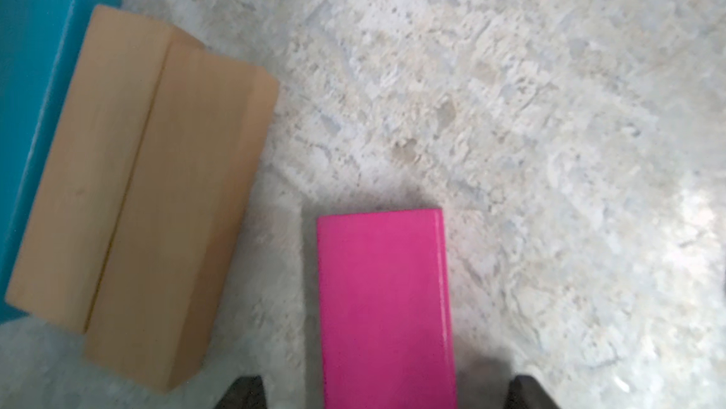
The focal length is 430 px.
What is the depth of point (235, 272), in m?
0.11
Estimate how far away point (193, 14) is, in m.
0.11
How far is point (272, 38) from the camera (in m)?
0.11
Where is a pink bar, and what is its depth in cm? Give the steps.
Pixel: (387, 333)
Opposite edges: (323, 373), (455, 367)
Size in the image = sqrt((455 - 323)^2 + (373 - 367)^2) = 132 px
Actual size ≈ 2.8 cm
Depth = focal length * actual size / size in the image = 430 * 2.8 / 132 = 9.1 cm
